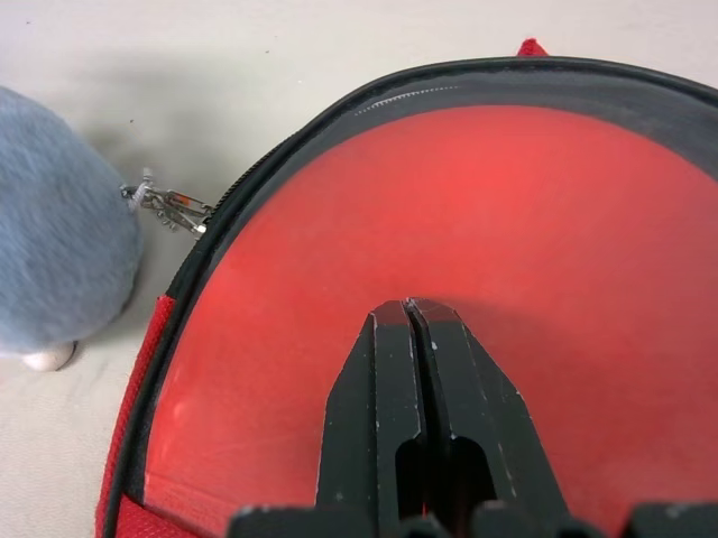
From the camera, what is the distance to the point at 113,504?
3.98 inches

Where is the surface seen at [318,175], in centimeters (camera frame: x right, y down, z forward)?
(-1.1, -2.7, 12.9)

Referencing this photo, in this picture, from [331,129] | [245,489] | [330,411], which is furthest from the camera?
[331,129]

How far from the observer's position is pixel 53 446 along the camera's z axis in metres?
0.150

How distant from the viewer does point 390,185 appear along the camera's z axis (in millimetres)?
126

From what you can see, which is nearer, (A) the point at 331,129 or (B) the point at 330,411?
(B) the point at 330,411

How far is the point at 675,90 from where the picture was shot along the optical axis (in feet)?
0.404

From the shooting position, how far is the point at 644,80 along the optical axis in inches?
4.87

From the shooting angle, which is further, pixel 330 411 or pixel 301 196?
pixel 301 196

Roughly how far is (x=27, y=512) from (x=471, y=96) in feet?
0.643

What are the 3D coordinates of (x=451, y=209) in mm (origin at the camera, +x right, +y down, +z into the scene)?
(27, -16, 122)

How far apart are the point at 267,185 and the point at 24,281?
7.1 cm

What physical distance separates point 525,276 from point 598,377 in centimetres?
2.8

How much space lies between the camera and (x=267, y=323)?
115 millimetres

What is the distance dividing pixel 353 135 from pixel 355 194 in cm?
2.3

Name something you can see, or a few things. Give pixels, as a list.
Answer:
- ball (56,270)

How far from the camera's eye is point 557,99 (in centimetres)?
13.2

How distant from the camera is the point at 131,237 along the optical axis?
0.481ft
